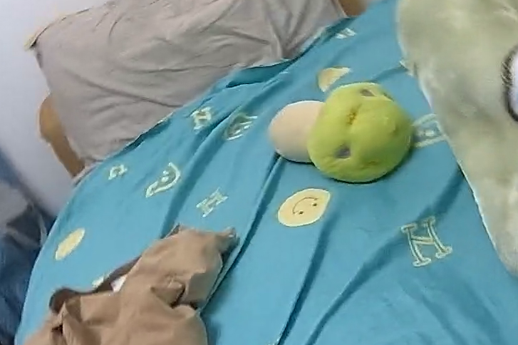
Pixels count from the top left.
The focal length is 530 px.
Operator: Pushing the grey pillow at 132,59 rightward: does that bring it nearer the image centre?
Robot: yes
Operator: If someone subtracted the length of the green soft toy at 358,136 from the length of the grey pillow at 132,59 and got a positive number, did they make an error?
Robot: no
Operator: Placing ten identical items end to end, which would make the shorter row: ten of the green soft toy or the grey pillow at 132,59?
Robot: the green soft toy
